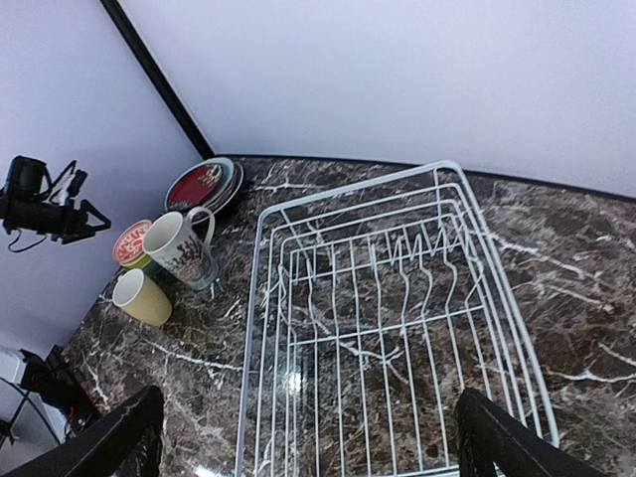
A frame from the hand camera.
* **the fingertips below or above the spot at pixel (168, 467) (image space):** Above.
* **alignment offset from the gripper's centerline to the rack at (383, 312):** 105 mm to the right; 211 mm down.
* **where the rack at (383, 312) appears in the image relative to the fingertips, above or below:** Above.
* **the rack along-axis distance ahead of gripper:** 320 mm.
